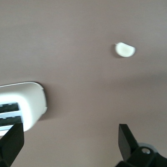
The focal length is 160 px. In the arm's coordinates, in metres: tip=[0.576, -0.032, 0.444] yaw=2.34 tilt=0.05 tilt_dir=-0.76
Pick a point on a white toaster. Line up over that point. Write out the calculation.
White toaster: pixel (2, 110)
Where the gripper would land: (84, 78)
Offset right in the picture ≈ -0.255 m
Offset up in the picture ≈ -0.082 m
Picture right, in the arm's axes = (cos(yaw), sin(yaw)) = (cos(2.34), sin(2.34)) = (-0.696, 0.718)
Picture up, in the arm's axes = (-sin(yaw), cos(yaw)) = (-0.718, -0.696)
Move = offset right × picture right + offset up × picture up = -0.255 × (-0.696, 0.718) + (-0.082) × (-0.718, -0.696) = (0.236, -0.126) m
Target = tip + move = (0.576, -0.032) + (0.236, -0.126) = (0.812, -0.158) m
Distance to move = √(0.236² + (-0.126)²) = 0.268 m
Already lined up (within 0.02 m)? 0.268 ≥ 0.02, so no
